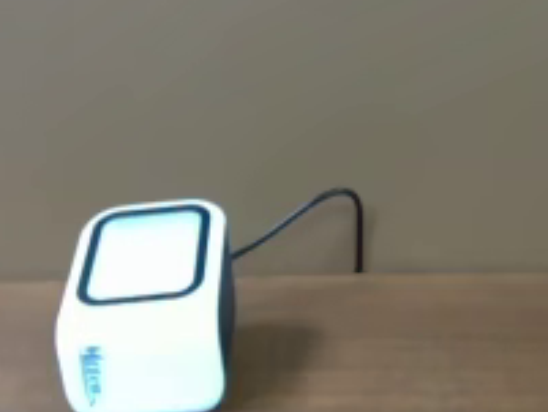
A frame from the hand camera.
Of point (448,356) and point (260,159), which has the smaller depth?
point (448,356)
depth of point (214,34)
approx. 61.0 centimetres
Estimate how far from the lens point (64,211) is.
approx. 69.6 centimetres
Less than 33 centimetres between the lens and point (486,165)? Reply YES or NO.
NO
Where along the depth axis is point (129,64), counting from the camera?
approx. 63.6 centimetres
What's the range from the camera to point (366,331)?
approx. 55.7 centimetres
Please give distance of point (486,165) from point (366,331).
approx. 14.2 centimetres
